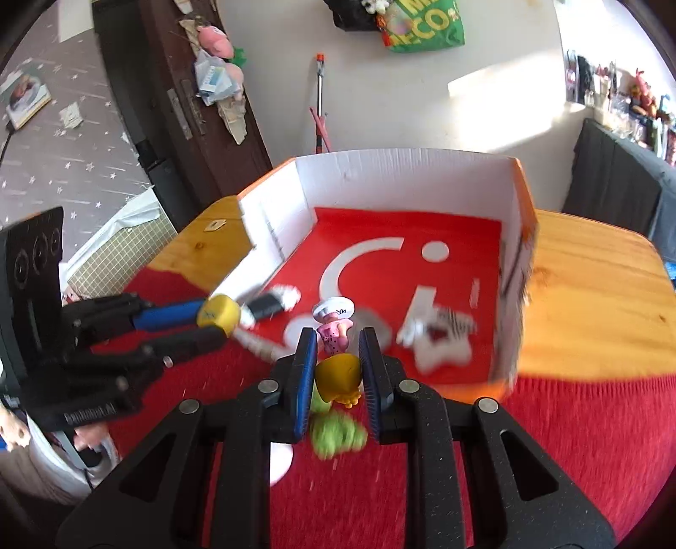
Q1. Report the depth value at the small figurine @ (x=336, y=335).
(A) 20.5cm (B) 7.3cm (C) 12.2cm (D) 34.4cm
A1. C

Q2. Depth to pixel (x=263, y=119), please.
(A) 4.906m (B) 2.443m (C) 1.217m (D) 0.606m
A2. C

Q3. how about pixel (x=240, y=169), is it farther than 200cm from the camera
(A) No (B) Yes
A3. A

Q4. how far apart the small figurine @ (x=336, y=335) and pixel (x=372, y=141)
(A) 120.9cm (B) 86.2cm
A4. A

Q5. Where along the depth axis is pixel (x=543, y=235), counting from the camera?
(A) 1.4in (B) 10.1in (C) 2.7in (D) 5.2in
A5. B

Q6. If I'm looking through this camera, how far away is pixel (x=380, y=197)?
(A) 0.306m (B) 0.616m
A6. A

